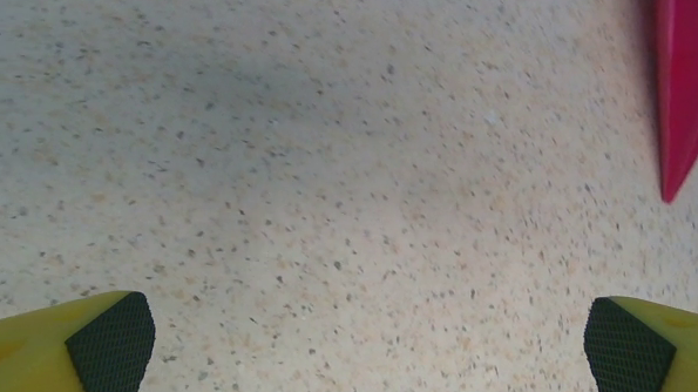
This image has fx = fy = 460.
The side-to-side move that centers the gripper on the plane at (x=691, y=44) is 191 millimeters to the right.
In the gripper's forward direction, the gap from the tips to the plane at (x=691, y=44) measures 204 millimeters.
